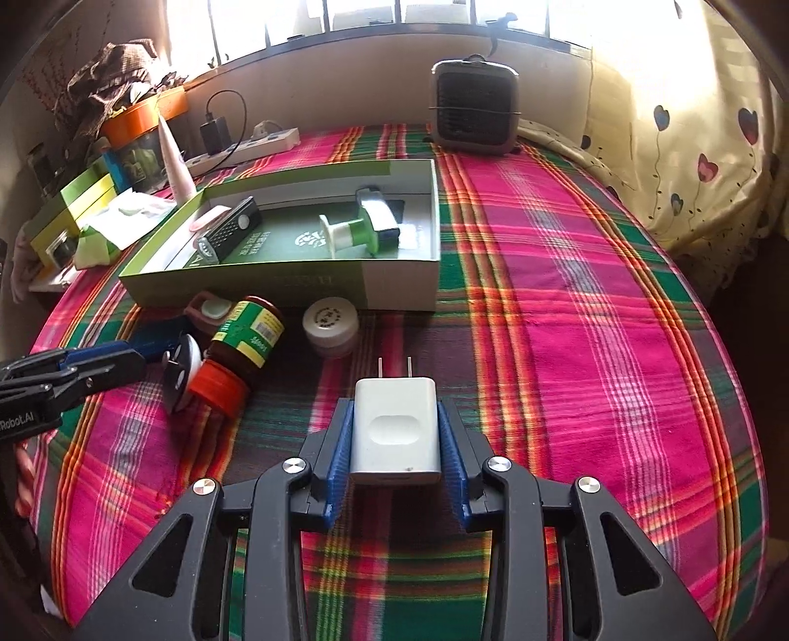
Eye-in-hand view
Q: Find the true width of the round white lid near (330, 321). Measure in cm. Number only.
A: 2.7
Q: Judging by the image, how wide do you think the white plug is in cm? Number only.
A: 3.1
Q: The green box near (283, 263) or the white plug, which one's closer?
A: white plug
